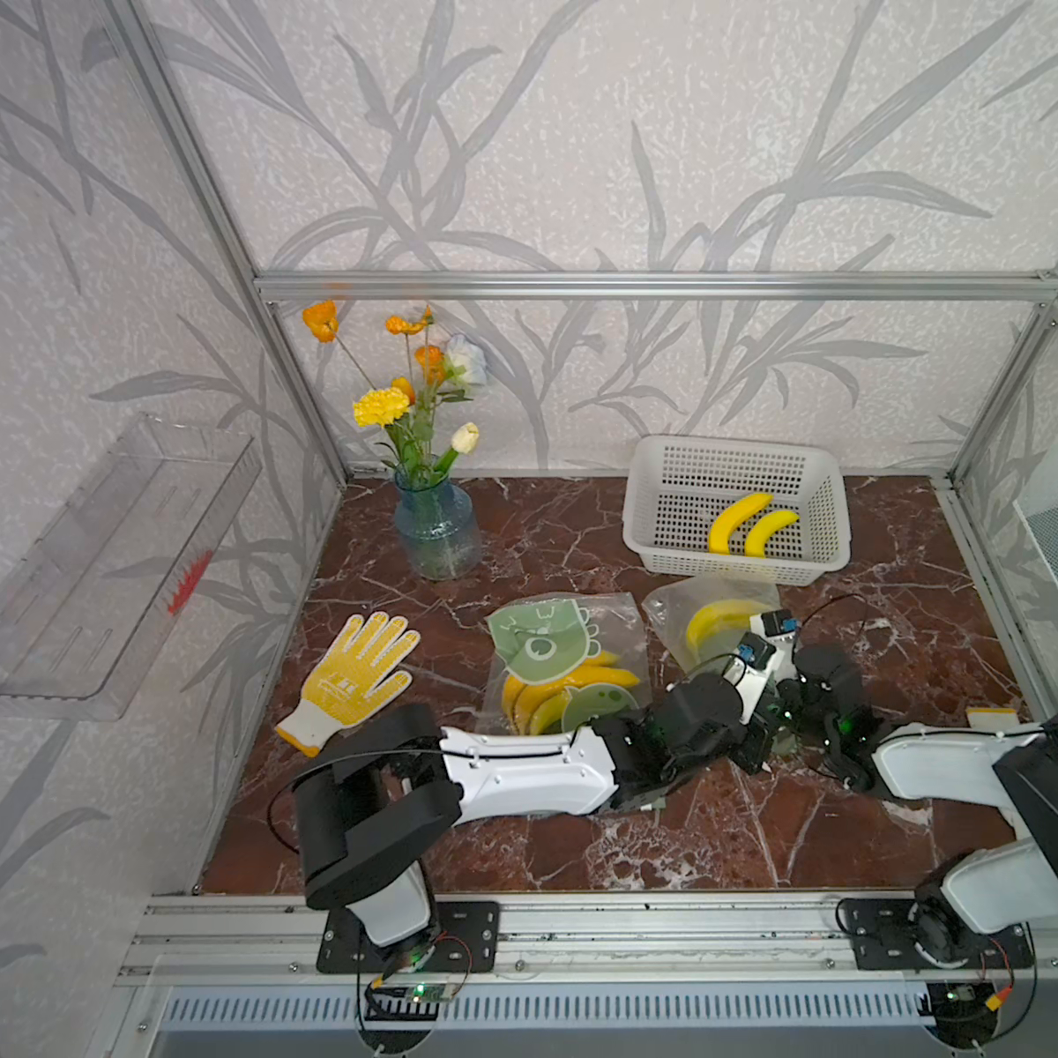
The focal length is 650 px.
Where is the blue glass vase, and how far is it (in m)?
(436, 528), 1.002 m
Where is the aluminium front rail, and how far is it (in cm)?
(194, 937), 76.9 cm
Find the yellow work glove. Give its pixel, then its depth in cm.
(359, 675), 95.8 cm
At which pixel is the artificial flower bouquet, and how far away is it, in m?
(406, 410), 0.881 m
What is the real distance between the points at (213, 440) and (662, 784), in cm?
74.7
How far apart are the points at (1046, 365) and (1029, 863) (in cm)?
81.6
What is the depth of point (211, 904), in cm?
78.8
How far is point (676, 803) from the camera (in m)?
0.85
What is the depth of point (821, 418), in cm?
118.5
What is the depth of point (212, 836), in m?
0.87
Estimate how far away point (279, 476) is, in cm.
107.3
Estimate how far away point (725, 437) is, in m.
1.21
